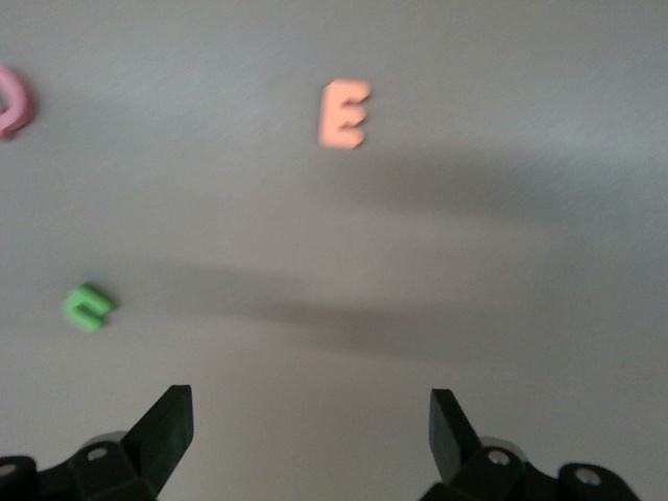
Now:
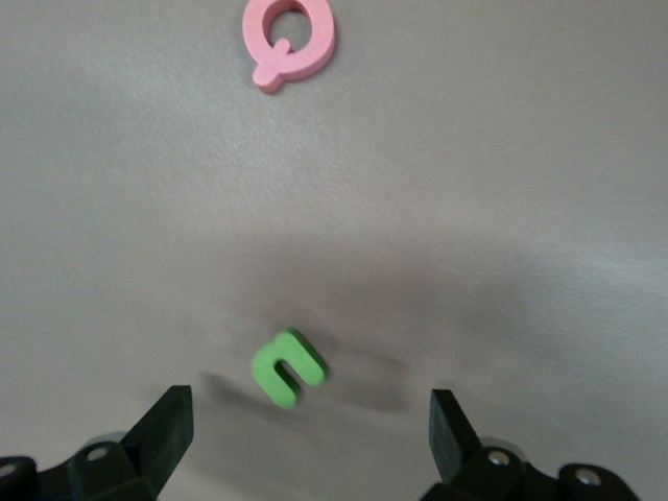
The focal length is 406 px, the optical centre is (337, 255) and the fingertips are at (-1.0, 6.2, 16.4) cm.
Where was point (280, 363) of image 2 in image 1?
[84, 305]
